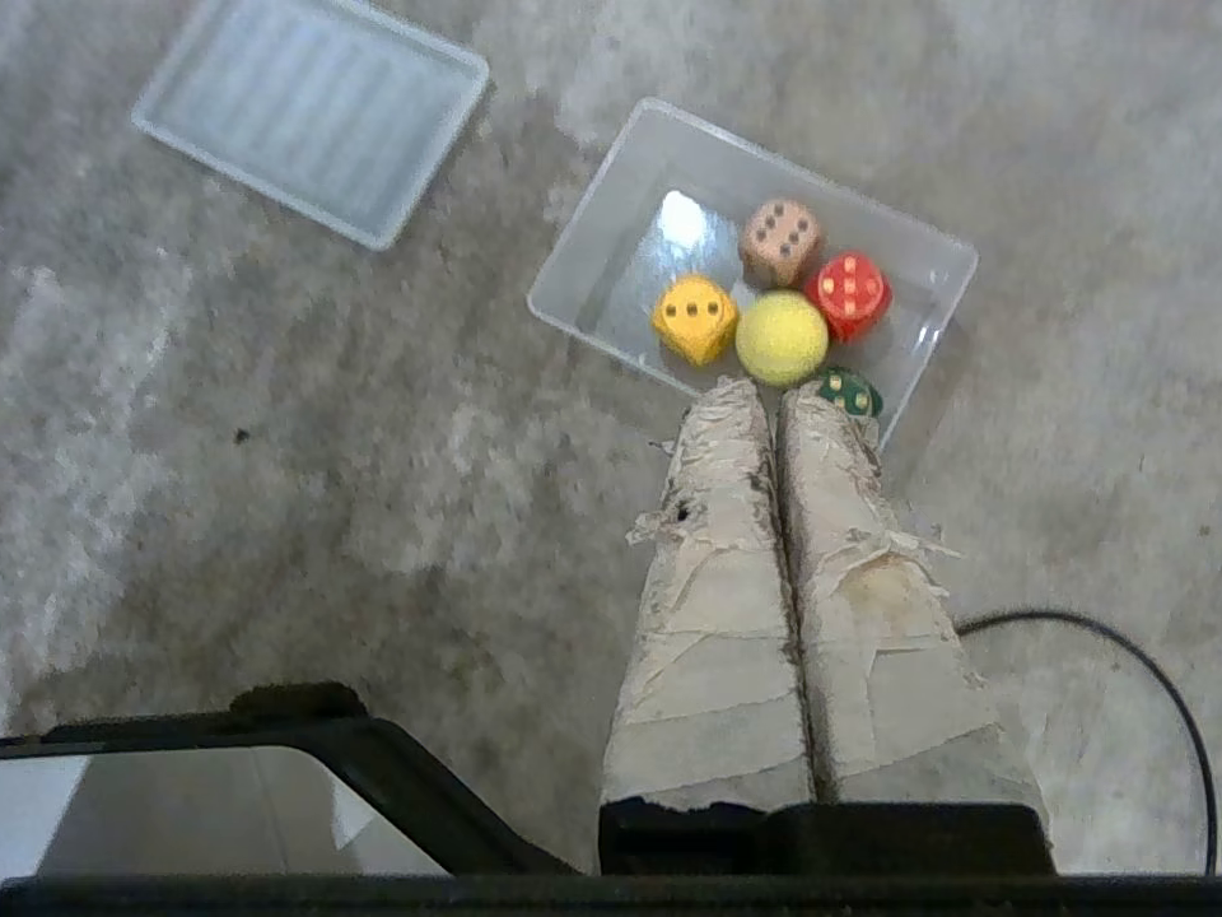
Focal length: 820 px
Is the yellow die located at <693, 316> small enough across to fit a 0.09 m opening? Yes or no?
yes
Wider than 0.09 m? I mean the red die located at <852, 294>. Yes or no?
no
